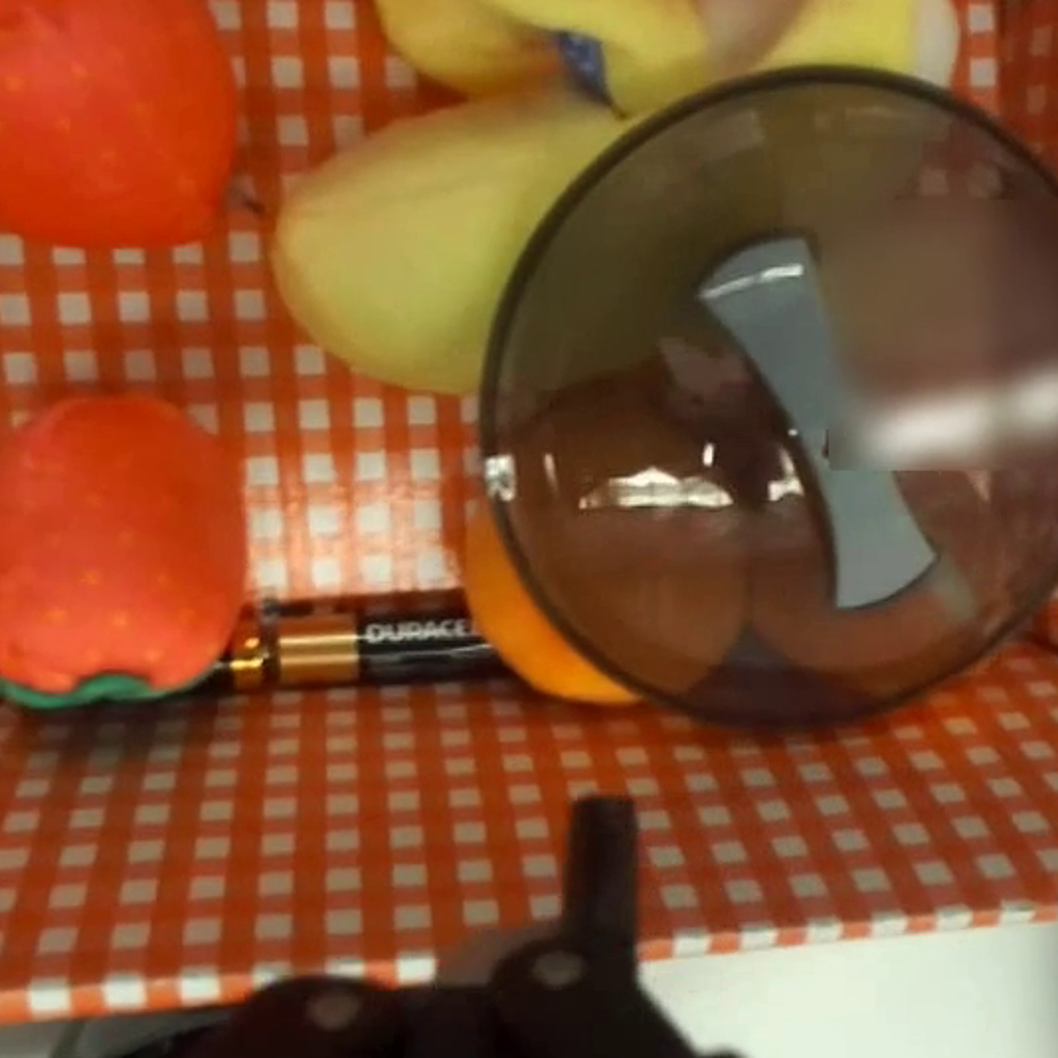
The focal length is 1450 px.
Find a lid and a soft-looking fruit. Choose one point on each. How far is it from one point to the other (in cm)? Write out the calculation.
Lid: pixel (799, 390), depth ≈ 23.7 cm
Soft-looking fruit: pixel (95, 534), depth ≈ 23.5 cm
Offset across the image ≈ 11.7 cm
Depth offset = 23.7 - 23.5 = 0.2 cm
Total distance = √(offset across the image² + depth offset²) = √(11.7² + 0.2²) = 11.7 cm
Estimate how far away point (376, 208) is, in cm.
23.9
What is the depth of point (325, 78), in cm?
26.6
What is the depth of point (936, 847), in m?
0.242
